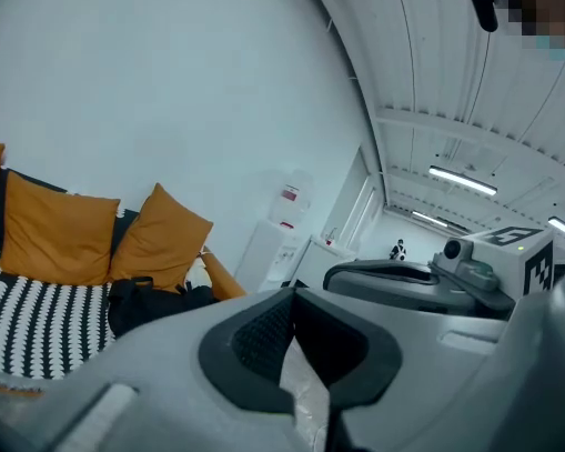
Give me the depth of the spot at pixel [400, 81]. Roughly is fine.
1.2 meters
At what distance from the camera does the spot at pixel [321, 254] appear? Roughly is fine.
2.1 meters
depth from camera for the spot at pixel [371, 224]
Roughly is fine.
5.1 meters
